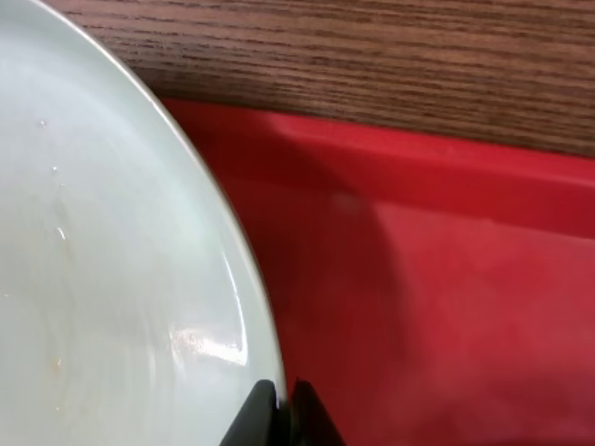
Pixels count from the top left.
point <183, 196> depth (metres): 0.107
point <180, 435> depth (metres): 0.115
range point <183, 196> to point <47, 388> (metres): 0.071
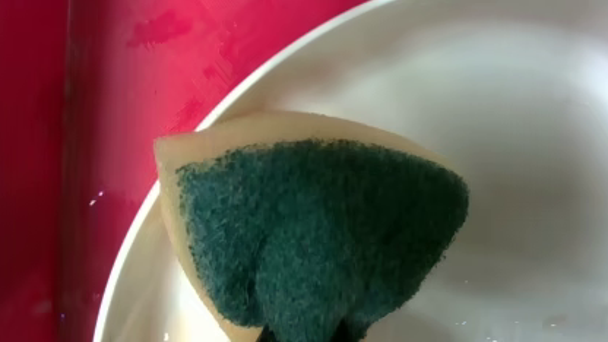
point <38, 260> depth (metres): 0.106
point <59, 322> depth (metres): 0.111
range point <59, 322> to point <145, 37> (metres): 0.069
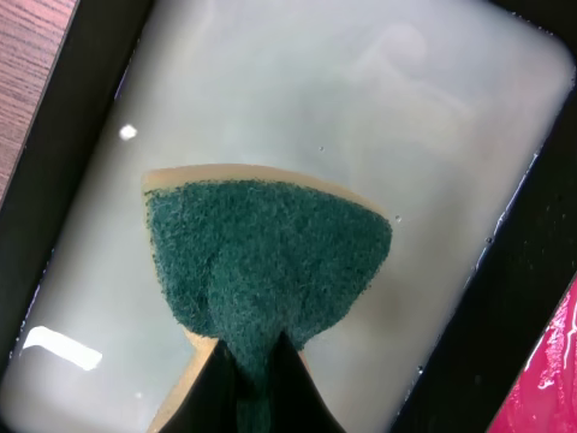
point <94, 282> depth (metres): 0.162
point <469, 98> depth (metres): 0.169
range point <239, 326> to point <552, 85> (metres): 0.169
